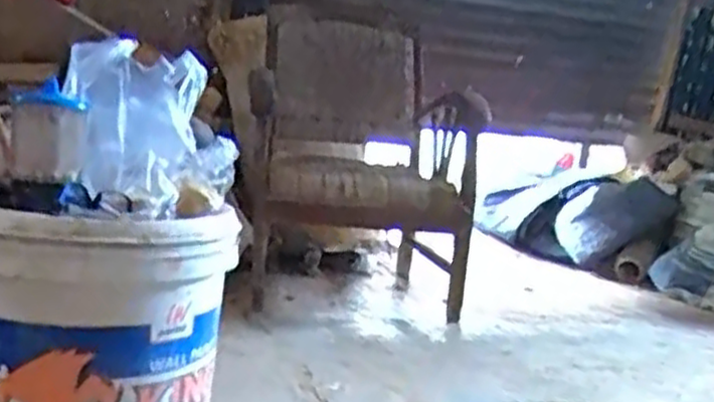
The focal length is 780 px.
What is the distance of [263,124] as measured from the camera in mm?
2076

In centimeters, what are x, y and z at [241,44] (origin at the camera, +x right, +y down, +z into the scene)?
(-35.2, -47.8, 241.8)

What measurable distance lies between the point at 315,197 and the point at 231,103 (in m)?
0.547

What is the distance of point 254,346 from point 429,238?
546 mm

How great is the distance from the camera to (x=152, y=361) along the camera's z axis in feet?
2.679

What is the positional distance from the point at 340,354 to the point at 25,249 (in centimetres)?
87.4

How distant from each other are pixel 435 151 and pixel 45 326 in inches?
66.34

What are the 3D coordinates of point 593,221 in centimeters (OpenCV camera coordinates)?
(75.4, 6.6, 247.6)

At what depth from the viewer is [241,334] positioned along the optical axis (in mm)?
1729

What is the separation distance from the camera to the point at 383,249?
2.309 meters

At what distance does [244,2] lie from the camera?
252.7 centimetres

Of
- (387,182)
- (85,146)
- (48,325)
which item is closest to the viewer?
(48,325)

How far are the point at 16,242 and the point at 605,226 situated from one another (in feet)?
6.487

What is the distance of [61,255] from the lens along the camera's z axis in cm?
76.2

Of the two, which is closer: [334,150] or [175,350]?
[175,350]

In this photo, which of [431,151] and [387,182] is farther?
[431,151]

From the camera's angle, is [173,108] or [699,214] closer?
[173,108]

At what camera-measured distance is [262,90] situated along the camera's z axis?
2.116 metres

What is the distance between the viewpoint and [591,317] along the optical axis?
6.786 ft

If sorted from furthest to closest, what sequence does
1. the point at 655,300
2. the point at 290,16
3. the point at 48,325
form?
the point at 290,16, the point at 655,300, the point at 48,325

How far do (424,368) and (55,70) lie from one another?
1276 mm

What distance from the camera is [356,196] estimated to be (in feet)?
5.942

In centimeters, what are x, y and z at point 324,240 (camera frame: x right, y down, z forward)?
(-10.0, 12.1, 239.5)
